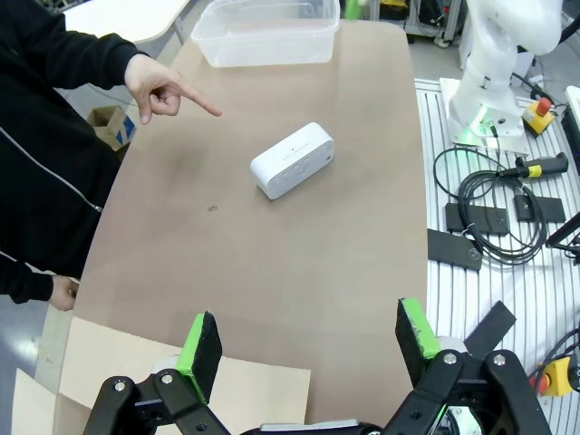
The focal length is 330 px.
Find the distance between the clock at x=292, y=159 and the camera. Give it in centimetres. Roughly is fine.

49 centimetres

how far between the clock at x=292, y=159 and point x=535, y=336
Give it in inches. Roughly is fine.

24 inches

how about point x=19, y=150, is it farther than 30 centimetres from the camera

yes

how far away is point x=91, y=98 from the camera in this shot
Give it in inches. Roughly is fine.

72 inches

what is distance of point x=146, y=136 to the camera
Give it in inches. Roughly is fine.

26 inches

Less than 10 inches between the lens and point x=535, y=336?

no

